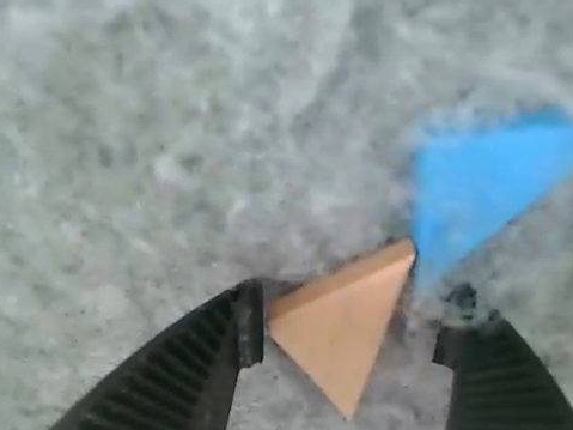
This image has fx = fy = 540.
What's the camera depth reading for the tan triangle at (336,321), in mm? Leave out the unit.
112
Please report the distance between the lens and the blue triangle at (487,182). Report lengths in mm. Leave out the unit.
95
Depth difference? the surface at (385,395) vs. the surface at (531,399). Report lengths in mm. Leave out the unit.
39
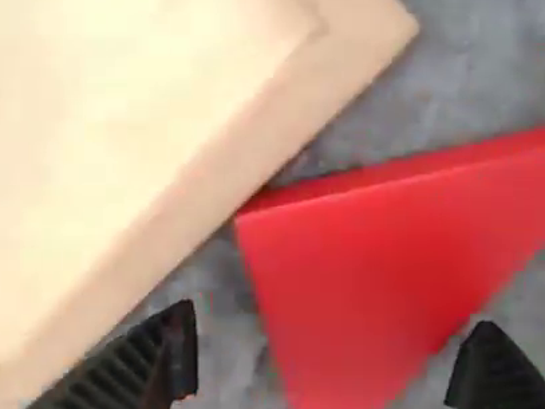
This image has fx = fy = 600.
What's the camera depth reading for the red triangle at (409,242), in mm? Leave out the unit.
114
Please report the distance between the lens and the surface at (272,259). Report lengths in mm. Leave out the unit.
115
